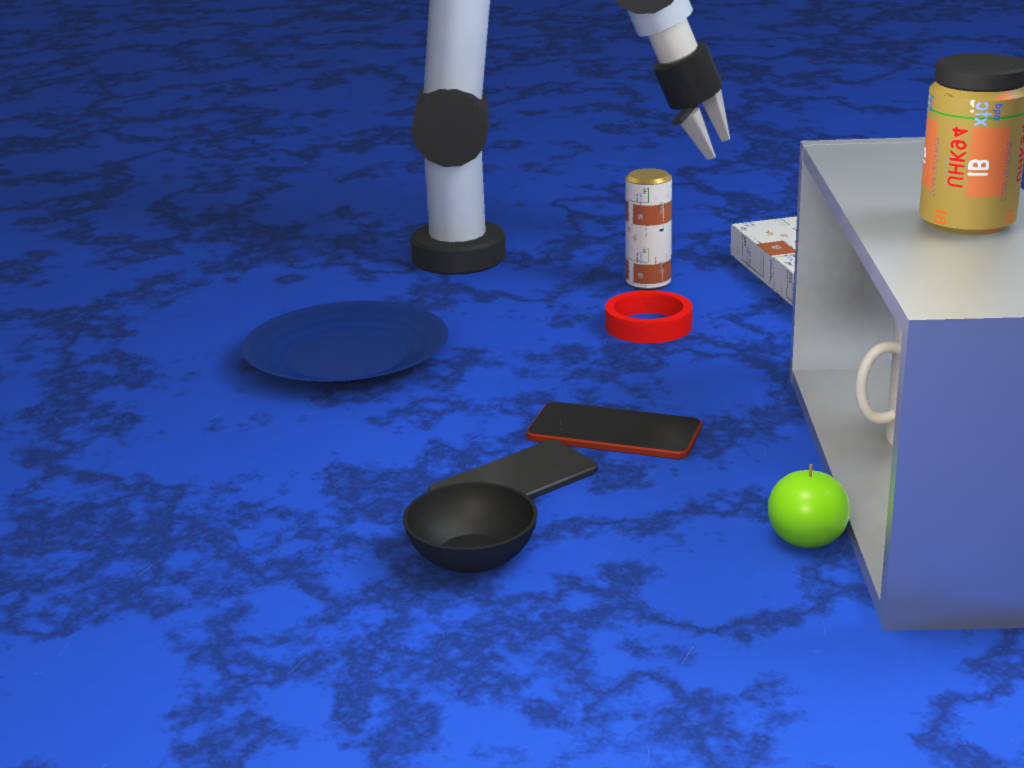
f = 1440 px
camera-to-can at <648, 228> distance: 5 ft
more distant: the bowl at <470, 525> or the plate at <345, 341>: The plate
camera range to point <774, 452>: 4 ft
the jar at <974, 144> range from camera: 3 ft
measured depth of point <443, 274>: 6 ft
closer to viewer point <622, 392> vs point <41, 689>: Point <41, 689>
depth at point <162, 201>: 7 ft
